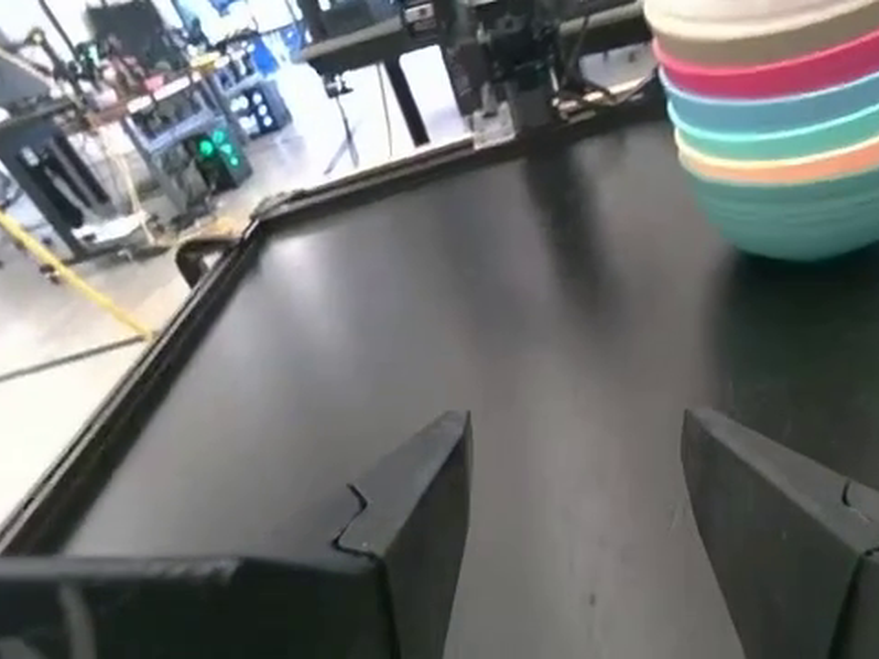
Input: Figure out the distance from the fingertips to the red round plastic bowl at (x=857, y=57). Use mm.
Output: About 241 millimetres straight-line.
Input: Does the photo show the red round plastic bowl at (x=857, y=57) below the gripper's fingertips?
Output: No.
